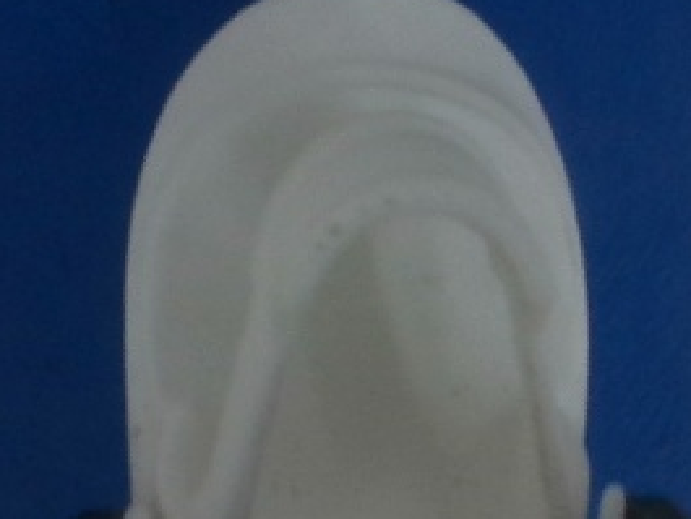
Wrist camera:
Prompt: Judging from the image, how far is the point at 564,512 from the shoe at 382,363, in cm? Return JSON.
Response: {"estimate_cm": 3.0}

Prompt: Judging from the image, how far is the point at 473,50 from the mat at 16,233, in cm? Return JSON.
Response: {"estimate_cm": 6.4}

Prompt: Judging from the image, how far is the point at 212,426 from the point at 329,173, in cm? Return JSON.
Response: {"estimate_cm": 3.5}

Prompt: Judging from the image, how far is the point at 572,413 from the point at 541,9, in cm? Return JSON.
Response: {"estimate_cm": 5.5}

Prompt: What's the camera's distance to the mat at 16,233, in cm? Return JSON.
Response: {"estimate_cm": 15.6}

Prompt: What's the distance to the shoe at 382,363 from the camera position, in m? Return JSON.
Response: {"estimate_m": 0.142}

